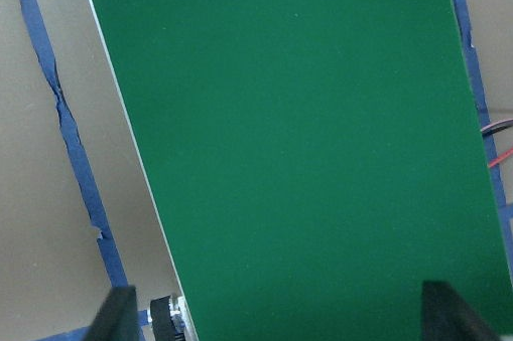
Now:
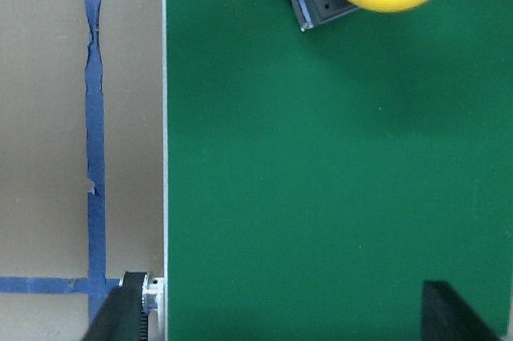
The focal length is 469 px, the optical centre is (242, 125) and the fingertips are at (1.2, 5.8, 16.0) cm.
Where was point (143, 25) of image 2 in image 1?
[100, 73]
